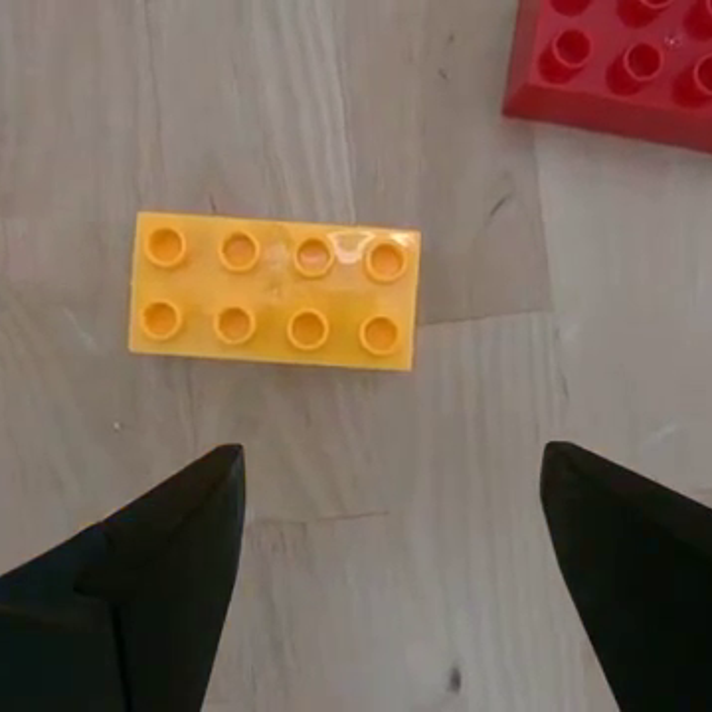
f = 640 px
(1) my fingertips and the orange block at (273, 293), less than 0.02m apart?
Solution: no
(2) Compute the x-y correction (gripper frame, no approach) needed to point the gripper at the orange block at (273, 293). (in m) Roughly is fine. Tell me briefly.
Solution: You'd move 0.02m left and 0.02m up.
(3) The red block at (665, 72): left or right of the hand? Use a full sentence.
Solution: To reach the red block at (665, 72), the hand has to go right.
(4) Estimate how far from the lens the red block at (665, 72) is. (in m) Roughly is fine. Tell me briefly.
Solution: The depth of the red block at (665, 72) is 0.14m.
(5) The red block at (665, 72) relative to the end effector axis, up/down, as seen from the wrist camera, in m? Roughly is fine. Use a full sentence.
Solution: In the gripper's frame, the red block at (665, 72)'s up/down displacement from the approach line is 0.07m up.
